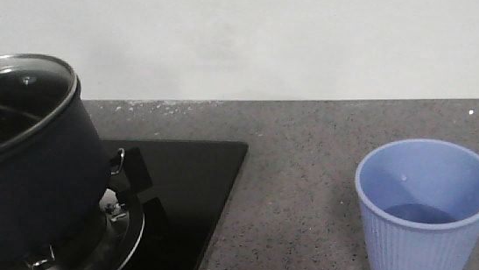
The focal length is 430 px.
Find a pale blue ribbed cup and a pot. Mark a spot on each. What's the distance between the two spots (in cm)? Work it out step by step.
Pale blue ribbed cup: at (429, 192), depth ≈ 29.2 cm
Pot: at (55, 169), depth ≈ 29.4 cm
Gap in the image plane ≈ 25.3 cm
Depth gap = 29.4 - 29.2 = 0.2 cm
Distance = √(gap in the image plane² + depth gap²) = √(25.3² + 0.2²) = 25.3 cm
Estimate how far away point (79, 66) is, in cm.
57.1
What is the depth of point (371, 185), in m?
0.28
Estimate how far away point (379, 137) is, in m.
0.47
